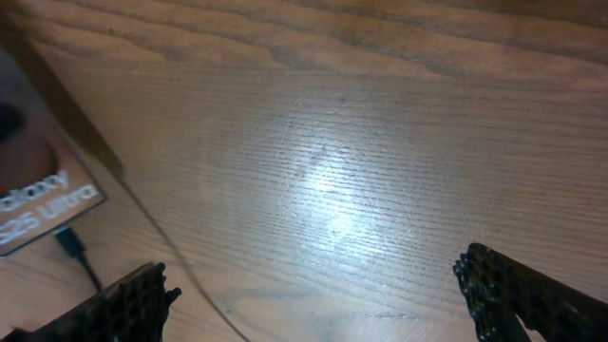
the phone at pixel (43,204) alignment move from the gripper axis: left by 185 millimeters, down by 42 millimeters
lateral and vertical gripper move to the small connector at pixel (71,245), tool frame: left by 247 millimeters, down by 138 millimeters
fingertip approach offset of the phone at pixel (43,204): 115 millimeters
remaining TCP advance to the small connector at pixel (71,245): 189 millimeters
